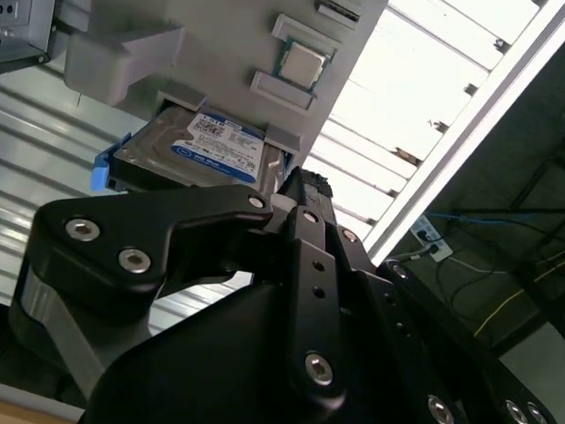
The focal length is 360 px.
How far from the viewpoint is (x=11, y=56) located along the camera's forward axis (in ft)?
0.898

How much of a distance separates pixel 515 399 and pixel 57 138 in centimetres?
40.9

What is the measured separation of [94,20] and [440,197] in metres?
1.229

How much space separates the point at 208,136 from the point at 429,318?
21.4 centimetres

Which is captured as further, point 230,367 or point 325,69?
point 325,69

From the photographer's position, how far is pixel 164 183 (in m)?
0.207

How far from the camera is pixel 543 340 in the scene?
1.544 m

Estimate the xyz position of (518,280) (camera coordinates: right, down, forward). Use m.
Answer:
(0.901, 0.261, 1.364)

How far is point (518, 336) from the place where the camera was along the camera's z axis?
162.2 cm

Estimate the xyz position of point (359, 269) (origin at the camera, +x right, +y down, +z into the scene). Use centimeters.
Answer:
(2.3, 1.7, 11.0)

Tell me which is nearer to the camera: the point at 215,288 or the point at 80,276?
the point at 80,276

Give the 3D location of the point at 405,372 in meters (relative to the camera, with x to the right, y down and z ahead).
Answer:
(0.024, 0.032, 0.071)

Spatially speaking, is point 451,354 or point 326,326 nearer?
point 326,326

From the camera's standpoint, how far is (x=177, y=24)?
0.297 m

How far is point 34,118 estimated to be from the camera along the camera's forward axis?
349mm

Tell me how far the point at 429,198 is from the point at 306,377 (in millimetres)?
355

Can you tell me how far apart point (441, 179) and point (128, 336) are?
1.183ft

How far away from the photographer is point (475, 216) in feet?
4.179

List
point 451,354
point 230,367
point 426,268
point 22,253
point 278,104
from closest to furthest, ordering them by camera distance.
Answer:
point 230,367 < point 451,354 < point 278,104 < point 22,253 < point 426,268

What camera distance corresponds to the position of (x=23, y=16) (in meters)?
0.284

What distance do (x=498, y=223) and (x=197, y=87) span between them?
4.358 feet

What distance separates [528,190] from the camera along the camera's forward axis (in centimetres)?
124.5

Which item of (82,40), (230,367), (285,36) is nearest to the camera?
(230,367)
